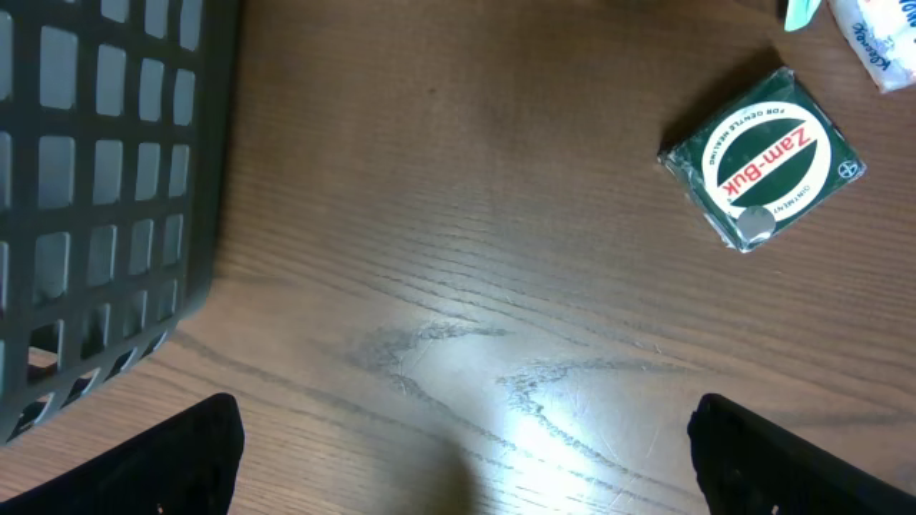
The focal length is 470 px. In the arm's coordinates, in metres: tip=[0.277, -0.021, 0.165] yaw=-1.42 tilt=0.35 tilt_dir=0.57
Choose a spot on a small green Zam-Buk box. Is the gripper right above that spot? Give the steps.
Small green Zam-Buk box: pixel (767, 159)
Going straight down, the gripper lands at: (504, 274)
Error right in the image ≈ 0.123 m
Error up in the image ≈ 0.063 m
Image right, in the arm's axes = (cos(yaw), sin(yaw)) = (cos(-1.42), sin(-1.42)) = (0.150, -0.989)
Image up, in the arm's axes = (-sin(yaw), cos(yaw)) = (0.989, 0.150)
Move = error right × image right + error up × image up = 0.123 × (0.150, -0.989) + 0.063 × (0.989, 0.150) = (0.081, -0.112) m
Target = tip + move = (0.277, -0.021) + (0.081, -0.112) = (0.358, -0.133) m
Distance to move = √(0.081² + (-0.112)²) = 0.138 m
Lined up (within 0.02 m)? 0.138 ≥ 0.02, so no
